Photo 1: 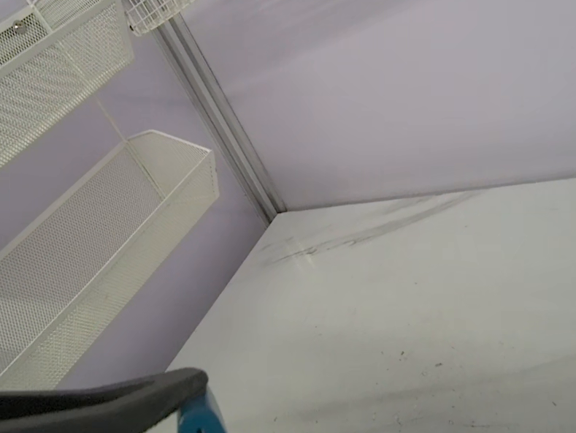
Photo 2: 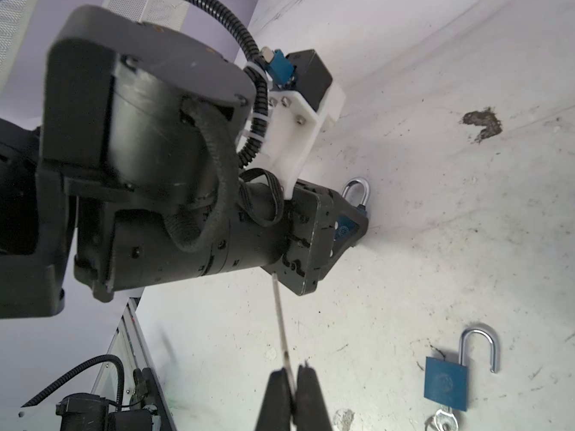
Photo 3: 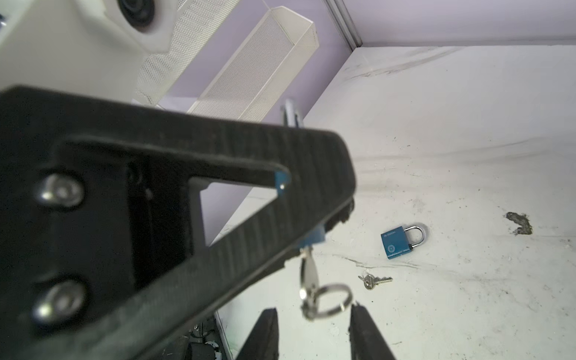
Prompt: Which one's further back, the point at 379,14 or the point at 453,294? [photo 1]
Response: the point at 379,14

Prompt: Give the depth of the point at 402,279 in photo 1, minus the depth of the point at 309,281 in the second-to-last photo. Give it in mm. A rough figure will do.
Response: 325 mm

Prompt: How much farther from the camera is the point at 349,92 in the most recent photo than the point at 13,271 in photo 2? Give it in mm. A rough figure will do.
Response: 515 mm

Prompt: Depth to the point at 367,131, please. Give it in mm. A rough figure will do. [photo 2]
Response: 304 mm

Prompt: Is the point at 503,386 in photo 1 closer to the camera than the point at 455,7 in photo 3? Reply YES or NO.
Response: YES

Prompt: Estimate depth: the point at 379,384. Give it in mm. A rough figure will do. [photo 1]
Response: 429 mm

